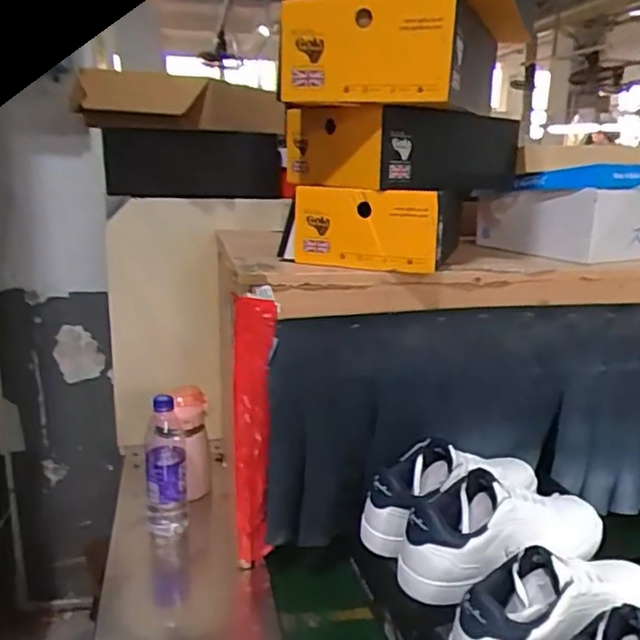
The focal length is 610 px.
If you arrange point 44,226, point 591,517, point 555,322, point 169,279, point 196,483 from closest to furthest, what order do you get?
point 591,517 < point 555,322 < point 196,483 < point 169,279 < point 44,226

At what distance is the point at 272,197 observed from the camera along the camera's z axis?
112.0 centimetres

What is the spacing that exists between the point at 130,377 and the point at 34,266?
0.377 meters

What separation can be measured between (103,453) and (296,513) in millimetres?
922

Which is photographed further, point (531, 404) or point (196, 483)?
point (196, 483)

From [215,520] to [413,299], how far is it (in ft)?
1.780

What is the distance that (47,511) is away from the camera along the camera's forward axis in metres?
1.660

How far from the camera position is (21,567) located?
1.687 metres

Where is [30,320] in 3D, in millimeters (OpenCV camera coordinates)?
(-700, 1, 1466)

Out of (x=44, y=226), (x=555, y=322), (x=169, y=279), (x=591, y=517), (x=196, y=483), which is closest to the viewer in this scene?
(x=591, y=517)

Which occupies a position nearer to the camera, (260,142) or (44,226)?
(260,142)

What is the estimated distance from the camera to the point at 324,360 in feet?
2.692

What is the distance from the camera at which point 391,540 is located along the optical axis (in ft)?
2.544

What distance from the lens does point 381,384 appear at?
84.6 centimetres

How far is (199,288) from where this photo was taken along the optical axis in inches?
46.13

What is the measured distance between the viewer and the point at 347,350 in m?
0.819

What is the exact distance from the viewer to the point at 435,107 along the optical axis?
2.505ft

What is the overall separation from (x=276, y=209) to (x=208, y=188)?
134 mm

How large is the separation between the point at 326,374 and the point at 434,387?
16.1cm

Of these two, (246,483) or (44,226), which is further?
(44,226)

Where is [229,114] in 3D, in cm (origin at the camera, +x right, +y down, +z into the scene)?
(-14.9, -33.9, 100.1)

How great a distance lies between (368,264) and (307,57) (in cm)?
26.4

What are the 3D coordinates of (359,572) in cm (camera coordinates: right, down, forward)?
(5.9, 38.1, 91.7)
